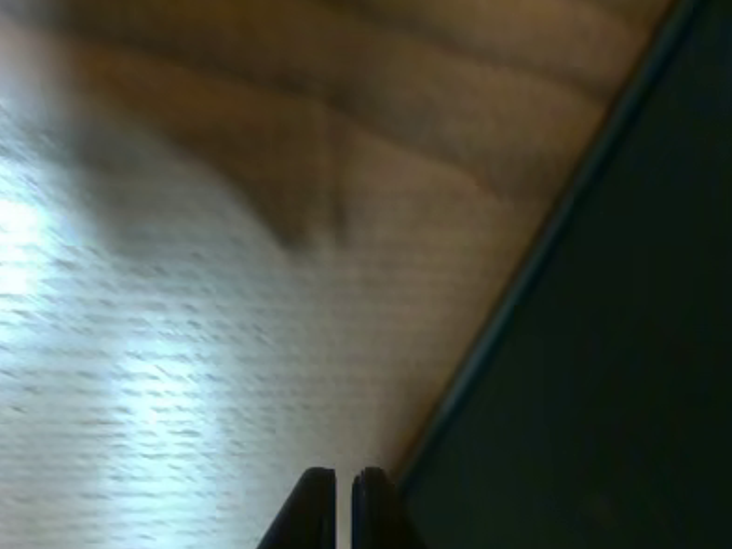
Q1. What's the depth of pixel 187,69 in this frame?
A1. It's roughly 9.3cm from the lens.

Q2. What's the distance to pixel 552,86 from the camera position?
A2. Roughly 11.4cm from the viewpoint.

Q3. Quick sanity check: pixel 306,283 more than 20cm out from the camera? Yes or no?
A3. No

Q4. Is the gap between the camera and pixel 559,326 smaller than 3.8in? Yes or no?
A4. No

